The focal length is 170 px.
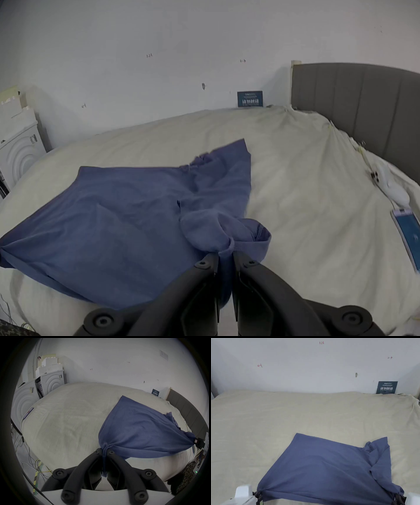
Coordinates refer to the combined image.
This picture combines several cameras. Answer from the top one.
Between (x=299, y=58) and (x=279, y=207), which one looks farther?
(x=299, y=58)

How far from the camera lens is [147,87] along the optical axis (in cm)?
104.6

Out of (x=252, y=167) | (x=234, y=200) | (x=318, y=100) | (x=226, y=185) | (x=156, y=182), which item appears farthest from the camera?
(x=318, y=100)

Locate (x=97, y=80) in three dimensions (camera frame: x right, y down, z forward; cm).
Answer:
(-86.2, -66.9, 98.6)

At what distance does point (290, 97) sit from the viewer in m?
0.960

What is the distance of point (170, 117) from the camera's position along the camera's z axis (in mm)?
1088

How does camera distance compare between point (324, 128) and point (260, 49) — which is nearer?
point (324, 128)

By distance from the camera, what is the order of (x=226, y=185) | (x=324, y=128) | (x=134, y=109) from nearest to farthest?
(x=226, y=185) < (x=324, y=128) < (x=134, y=109)

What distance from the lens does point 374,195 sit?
0.240 meters

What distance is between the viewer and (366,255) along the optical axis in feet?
0.497

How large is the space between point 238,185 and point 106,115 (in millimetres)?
1274

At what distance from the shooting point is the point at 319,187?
0.297 meters

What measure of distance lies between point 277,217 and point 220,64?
3.461ft

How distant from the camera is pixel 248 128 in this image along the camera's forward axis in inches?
24.56

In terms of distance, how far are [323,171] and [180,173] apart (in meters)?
0.343

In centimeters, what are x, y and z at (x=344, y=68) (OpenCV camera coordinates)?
(48.9, -39.7, 41.7)

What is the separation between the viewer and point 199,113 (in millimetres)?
1028

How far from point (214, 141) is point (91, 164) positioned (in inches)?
19.55

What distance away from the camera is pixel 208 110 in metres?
1.092

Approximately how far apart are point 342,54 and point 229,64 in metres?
0.928

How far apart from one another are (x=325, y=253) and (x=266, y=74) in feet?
3.757

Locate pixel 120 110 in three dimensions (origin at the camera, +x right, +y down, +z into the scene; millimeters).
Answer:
(-682, -439, 1113)

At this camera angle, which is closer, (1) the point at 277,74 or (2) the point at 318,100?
(2) the point at 318,100
